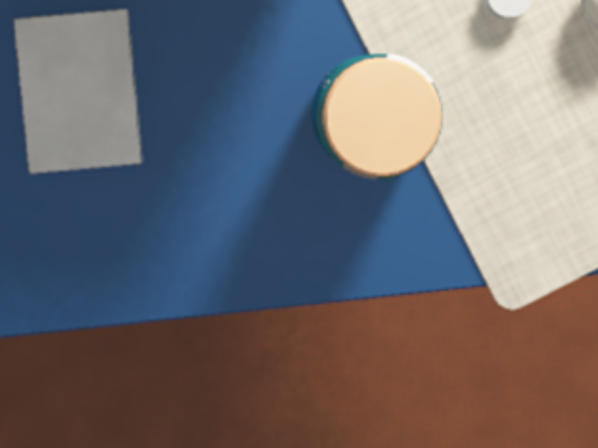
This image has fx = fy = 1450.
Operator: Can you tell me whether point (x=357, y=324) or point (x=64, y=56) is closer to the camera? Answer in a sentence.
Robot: I'd say point (x=64, y=56).
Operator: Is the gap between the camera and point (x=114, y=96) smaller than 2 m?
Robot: Yes.
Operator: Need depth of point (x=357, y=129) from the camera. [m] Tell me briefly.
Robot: 0.908 m, roughly.
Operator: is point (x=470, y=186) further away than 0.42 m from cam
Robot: Yes.
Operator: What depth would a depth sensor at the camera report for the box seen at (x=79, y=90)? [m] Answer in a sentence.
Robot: I'd say 0.984 m.
